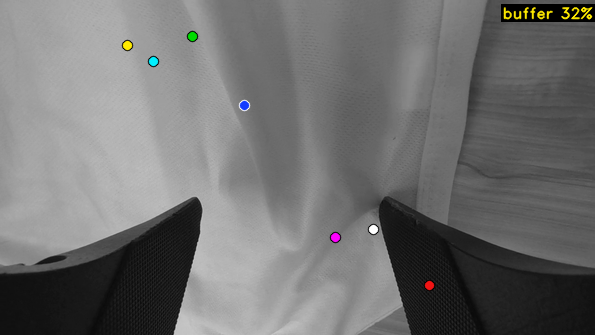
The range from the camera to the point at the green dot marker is one hundred thirty-one millimetres.
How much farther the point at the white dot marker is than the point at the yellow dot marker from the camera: twenty-two millimetres.
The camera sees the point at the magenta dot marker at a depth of one hundred sixty-nine millimetres.
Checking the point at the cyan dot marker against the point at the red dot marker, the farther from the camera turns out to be the point at the cyan dot marker.
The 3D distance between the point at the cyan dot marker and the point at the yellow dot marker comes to fourteen millimetres.
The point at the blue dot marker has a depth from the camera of one hundred forty-one millimetres.
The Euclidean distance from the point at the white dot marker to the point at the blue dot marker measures ninety-three millimetres.
